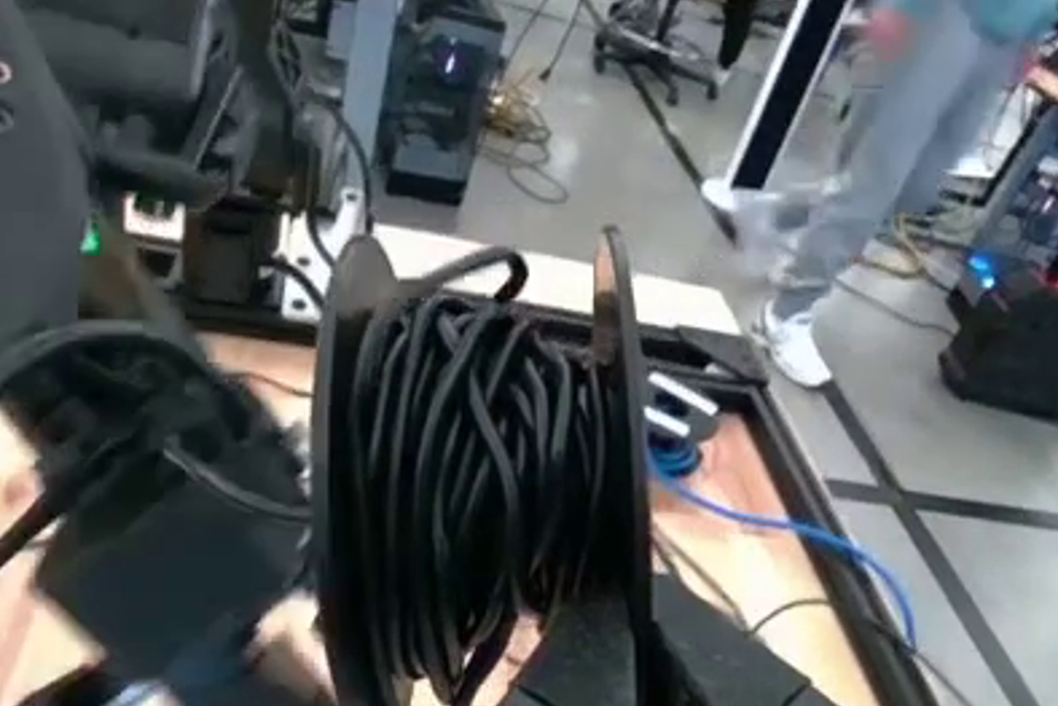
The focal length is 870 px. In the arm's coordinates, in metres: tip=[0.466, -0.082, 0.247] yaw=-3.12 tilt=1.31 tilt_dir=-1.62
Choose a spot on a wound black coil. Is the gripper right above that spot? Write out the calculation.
Wound black coil: at (471, 508)
Where the gripper would land: (631, 619)
Gap right in the picture ≈ -0.023 m
Gap up in the picture ≈ 0.010 m
Picture right, in the arm's axes = (cos(yaw), sin(yaw)) = (cos(-3.12), sin(-3.12)) = (-1.000, -0.022)
Picture up, in the arm's axes = (-sin(yaw), cos(yaw)) = (0.022, -1.000)
Move = gap right × picture right + gap up × picture up = -0.023 × (-1.000, -0.022) + 0.010 × (0.022, -1.000) = (0.023, -0.009) m
Target = tip + move = (0.466, -0.082) + (0.023, -0.009) = (0.489, -0.091) m
Length of the move = √(0.023² + (-0.009)²) = 0.025 m
Lined up (within 0.02 m)? 0.025 ≥ 0.02, so no
